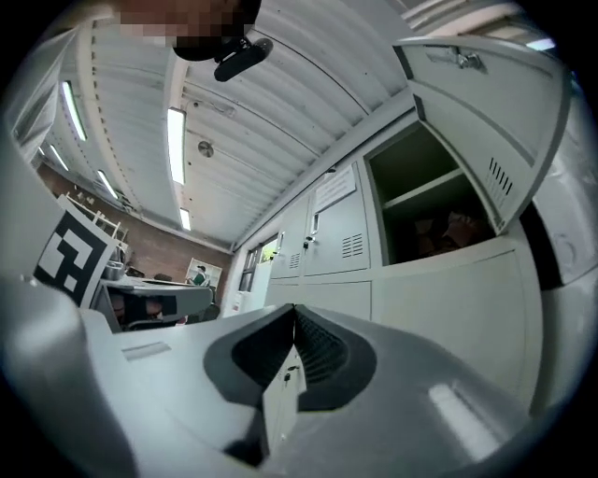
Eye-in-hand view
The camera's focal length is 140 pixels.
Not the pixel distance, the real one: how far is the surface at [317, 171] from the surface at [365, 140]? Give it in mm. 624
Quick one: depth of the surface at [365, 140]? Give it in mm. 1116
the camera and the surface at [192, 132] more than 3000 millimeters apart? No.
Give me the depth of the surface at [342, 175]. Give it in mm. 531
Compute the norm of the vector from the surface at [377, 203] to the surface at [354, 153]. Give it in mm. 1181
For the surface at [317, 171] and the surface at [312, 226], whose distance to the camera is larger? surface at [317, 171]
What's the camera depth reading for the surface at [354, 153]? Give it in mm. 1230
